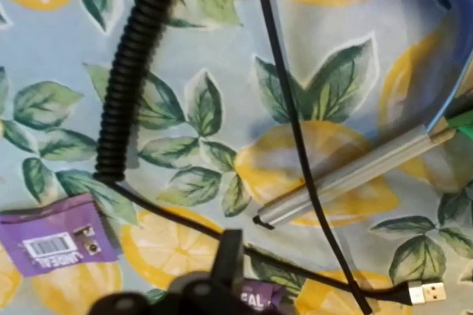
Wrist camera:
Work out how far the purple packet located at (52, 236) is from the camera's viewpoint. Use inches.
10.5 inches.
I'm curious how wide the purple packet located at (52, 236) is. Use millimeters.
40 millimeters.
